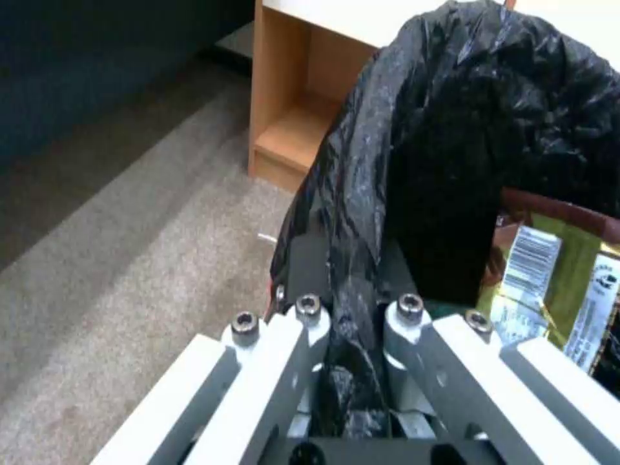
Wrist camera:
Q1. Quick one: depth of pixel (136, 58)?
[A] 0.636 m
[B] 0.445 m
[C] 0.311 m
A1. B

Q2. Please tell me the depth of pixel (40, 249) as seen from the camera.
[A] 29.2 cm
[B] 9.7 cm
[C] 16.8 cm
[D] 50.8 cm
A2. D

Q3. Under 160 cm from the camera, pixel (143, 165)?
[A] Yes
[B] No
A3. A

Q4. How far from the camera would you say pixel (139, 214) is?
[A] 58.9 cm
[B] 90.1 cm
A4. A

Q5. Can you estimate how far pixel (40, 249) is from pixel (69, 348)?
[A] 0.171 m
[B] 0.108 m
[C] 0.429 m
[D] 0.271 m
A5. A

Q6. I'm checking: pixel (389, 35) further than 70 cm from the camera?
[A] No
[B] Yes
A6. A

